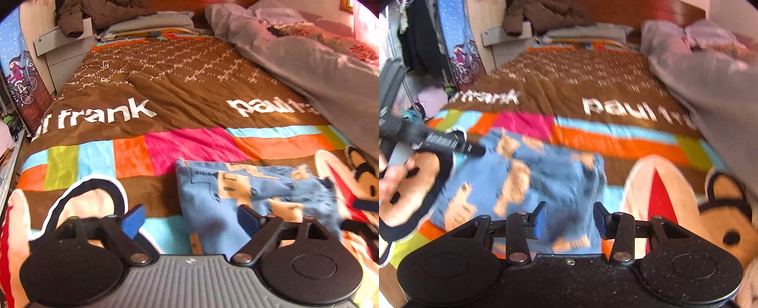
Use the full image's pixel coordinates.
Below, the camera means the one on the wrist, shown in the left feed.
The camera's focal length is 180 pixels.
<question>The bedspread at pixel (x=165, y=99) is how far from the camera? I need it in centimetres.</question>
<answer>Estimated at 35.8 centimetres.</answer>
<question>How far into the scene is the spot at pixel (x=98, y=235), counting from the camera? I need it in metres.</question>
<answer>The spot at pixel (x=98, y=235) sits about 0.076 metres away.</answer>
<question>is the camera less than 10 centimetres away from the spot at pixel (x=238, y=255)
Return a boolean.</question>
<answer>true</answer>
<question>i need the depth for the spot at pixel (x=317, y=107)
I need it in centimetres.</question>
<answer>40.8 centimetres.</answer>
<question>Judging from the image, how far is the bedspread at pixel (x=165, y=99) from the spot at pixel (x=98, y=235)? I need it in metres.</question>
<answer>Best guess: 0.333 metres.</answer>
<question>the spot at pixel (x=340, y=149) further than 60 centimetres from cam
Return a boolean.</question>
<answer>false</answer>
